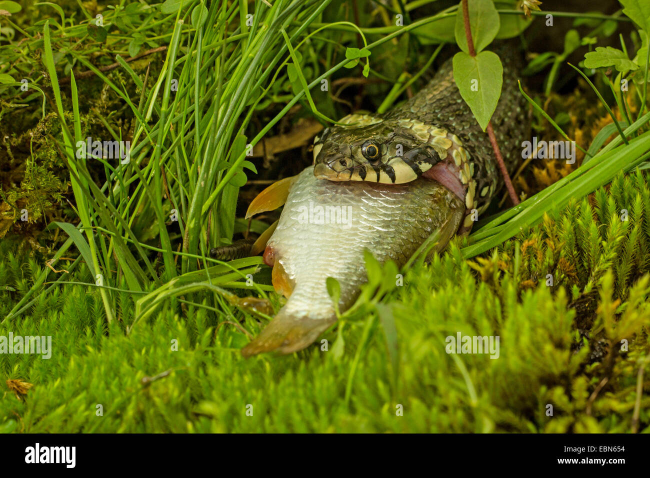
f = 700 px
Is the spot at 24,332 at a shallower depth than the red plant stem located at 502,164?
Yes
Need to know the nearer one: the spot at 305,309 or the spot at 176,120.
The spot at 305,309
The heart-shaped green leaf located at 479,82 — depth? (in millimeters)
177mm
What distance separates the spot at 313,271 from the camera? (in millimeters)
154mm
